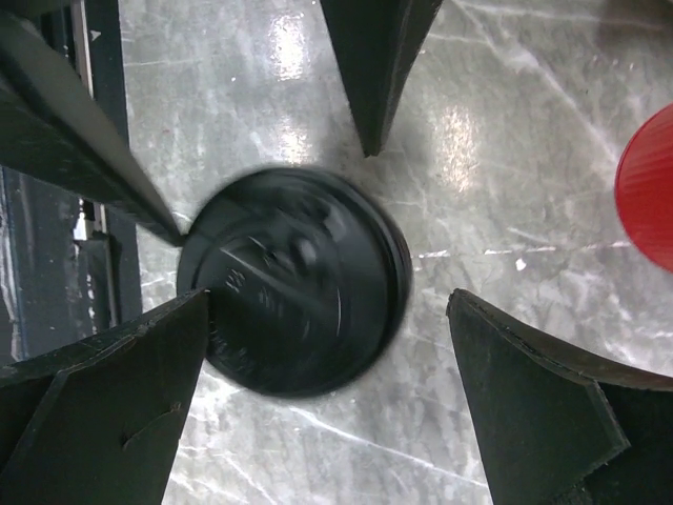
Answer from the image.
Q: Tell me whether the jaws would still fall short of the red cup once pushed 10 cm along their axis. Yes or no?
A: no
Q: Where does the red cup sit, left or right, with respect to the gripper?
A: Easy: right.
